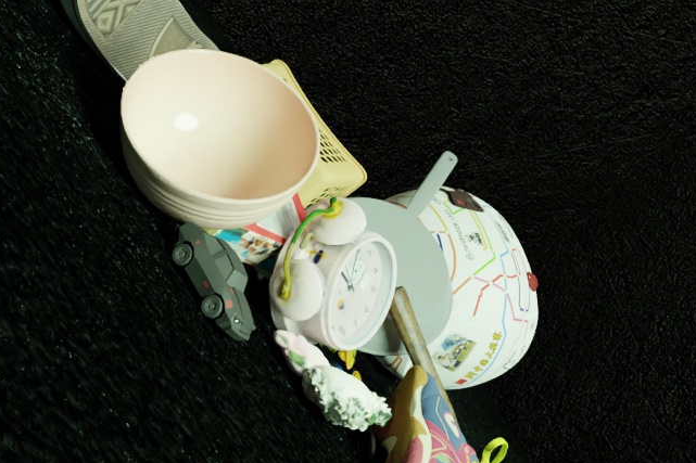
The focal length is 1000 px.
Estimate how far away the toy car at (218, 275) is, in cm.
68.4
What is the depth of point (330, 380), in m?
0.766
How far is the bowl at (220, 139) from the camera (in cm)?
74.2
